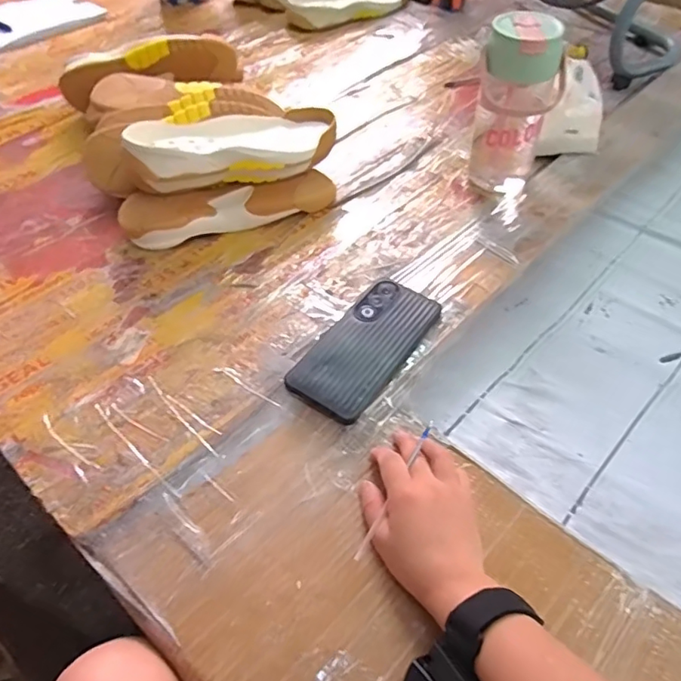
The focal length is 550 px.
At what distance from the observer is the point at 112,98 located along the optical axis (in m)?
0.767

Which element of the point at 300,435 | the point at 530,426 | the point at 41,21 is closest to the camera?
the point at 300,435

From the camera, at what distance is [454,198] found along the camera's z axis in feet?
2.317

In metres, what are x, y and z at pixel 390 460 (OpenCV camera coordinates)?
(0.040, 0.095, 0.425)

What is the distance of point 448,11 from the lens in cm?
112.2

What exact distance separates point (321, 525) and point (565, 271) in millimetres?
455

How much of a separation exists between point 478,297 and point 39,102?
2.557ft

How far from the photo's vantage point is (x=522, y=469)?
19.48 inches

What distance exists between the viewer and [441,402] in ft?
1.788

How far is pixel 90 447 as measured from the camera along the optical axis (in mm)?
478

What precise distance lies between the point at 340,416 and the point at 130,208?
0.367 metres

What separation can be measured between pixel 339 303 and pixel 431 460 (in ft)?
0.726

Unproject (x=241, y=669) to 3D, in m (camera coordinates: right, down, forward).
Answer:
(-0.068, 0.227, 0.367)

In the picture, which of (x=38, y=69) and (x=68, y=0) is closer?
(x=38, y=69)

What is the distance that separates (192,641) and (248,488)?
11.9 centimetres

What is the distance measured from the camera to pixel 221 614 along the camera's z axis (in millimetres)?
391

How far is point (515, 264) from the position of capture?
2.000 ft

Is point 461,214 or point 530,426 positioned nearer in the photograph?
point 530,426

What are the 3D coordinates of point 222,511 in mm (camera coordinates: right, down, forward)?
(-96, 140, 443)

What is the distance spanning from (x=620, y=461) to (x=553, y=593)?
16.7 cm

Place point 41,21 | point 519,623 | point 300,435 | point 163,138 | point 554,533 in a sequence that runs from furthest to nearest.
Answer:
point 41,21, point 163,138, point 300,435, point 554,533, point 519,623

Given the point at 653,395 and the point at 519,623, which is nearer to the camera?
the point at 519,623

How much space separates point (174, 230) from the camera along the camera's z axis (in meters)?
0.639
